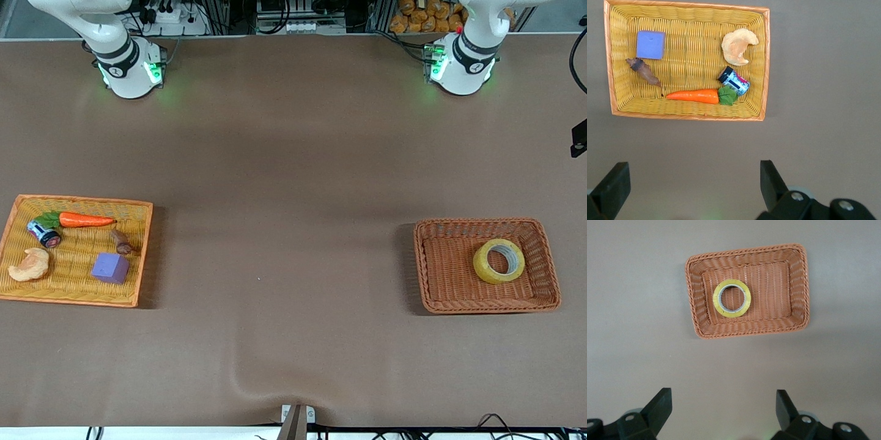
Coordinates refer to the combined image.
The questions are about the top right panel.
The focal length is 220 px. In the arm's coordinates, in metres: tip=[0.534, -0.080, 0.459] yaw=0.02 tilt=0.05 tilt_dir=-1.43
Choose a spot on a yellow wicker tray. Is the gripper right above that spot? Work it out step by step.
Yellow wicker tray: at (686, 115)
Spot straight below the gripper: (704, 78)
Error right in the image ≈ -0.046 m
Error up in the image ≈ -0.087 m
Image right, in the arm's axes = (cos(yaw), sin(yaw)) = (cos(0.02), sin(0.02)) = (1.000, 0.020)
Image up, in the arm's axes = (-sin(yaw), cos(yaw)) = (-0.020, 1.000)
Move = error right × image right + error up × image up = -0.046 × (1.000, 0.020) + (-0.087) × (-0.020, 1.000) = (-0.044, -0.088) m
New position = tip + move = (0.534, -0.080) + (-0.044, -0.088) = (0.490, -0.168) m
Length of the move = √((-0.044)² + (-0.088)²) = 0.098 m
Lined up (within 0.02 m)? 0.098 ≥ 0.02, so no
